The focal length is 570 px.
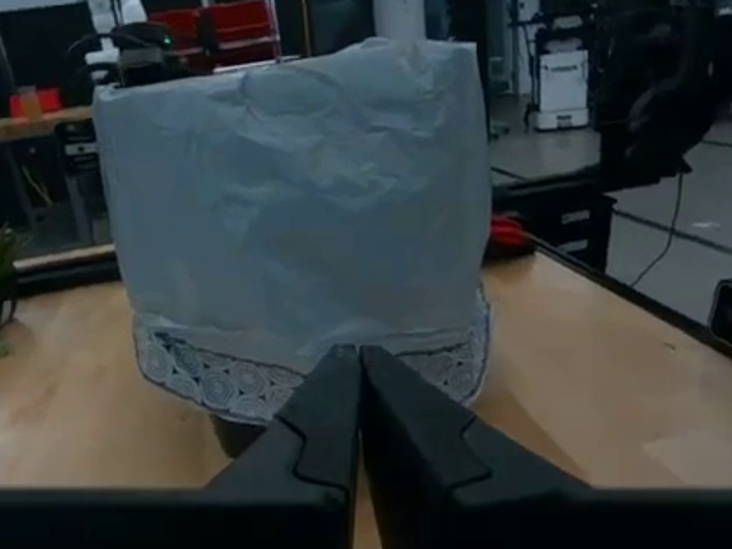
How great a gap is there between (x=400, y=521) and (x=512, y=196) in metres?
0.810

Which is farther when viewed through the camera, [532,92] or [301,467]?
[532,92]

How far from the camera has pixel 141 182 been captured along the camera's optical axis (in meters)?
0.276

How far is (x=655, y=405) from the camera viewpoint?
396mm

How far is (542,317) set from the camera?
20.65 inches

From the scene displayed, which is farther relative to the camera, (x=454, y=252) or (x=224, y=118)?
(x=454, y=252)

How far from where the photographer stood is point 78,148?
0.548 m

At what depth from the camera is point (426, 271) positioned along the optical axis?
309 millimetres

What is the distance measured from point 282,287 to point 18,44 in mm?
4400

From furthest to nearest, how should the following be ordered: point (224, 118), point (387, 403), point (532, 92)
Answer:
point (532, 92) → point (224, 118) → point (387, 403)

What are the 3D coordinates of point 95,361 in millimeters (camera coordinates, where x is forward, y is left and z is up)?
(527, 261, -84)

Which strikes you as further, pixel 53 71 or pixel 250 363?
pixel 53 71

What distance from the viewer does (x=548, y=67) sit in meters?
5.126

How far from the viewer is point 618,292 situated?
1.805 feet

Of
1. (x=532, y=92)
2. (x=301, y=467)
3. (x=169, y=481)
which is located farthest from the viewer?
(x=532, y=92)

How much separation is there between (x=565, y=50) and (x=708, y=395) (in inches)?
215.05

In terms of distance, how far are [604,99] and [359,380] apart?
0.860 meters

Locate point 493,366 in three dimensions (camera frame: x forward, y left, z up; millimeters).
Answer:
(458, -98, -72)

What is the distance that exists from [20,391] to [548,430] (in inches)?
17.43

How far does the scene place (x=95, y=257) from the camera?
2.577 ft

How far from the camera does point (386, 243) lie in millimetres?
293

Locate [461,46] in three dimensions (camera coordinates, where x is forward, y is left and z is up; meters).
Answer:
(0.303, -0.049, 0.120)

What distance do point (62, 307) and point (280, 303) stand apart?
50.1 centimetres
